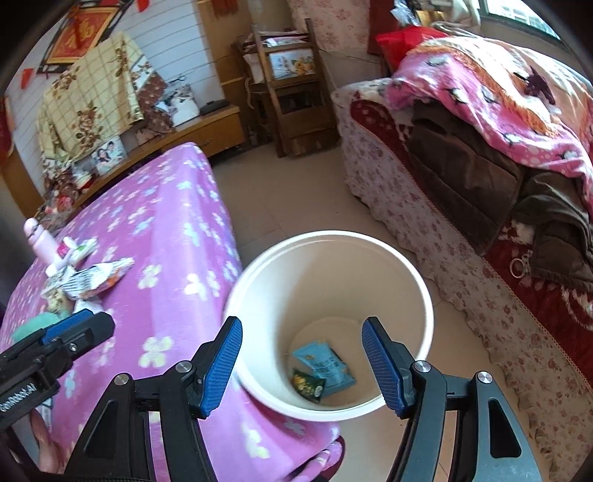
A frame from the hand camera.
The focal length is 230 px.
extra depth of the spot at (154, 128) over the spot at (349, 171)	21.5 cm
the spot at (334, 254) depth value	36.4 cm
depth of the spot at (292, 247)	35.0 cm
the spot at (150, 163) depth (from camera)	60.2 cm
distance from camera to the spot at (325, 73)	102.2 cm
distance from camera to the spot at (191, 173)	45.8 cm
